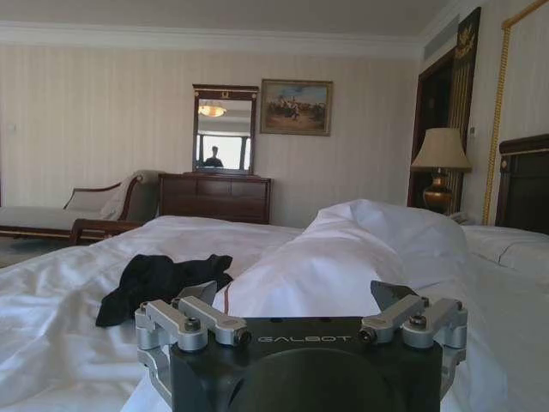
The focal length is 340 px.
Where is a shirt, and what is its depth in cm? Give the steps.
Position in the image: (159, 281)
Endpoints: (103, 298), (230, 256)
Apparent size = √((230 - 103)² + (298 - 256)²) = 134 px
Actual size ≈ 28.0 cm
Depth = focal length · actual size / apparent size = 340 · 28.0 / 134 = 71.0 cm
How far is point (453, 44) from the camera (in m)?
2.903
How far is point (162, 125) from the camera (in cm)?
382.5
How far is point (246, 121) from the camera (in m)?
3.747
